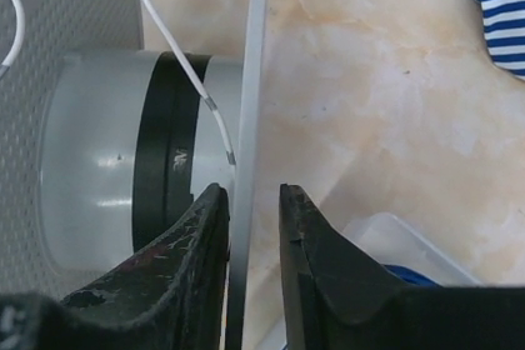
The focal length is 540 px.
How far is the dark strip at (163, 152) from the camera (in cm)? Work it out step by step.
Real size ≈ 1.7 cm
Opposite edges: (135, 150), (191, 154)
Size in pixels = √((191 − 135)² + (154 − 150)²) = 56 px
Depth = focal length × real size / size in pixels = 540 × 1.7 / 56 = 16.4 cm
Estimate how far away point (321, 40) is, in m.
0.321
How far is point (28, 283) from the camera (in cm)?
15.8
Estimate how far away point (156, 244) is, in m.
0.100
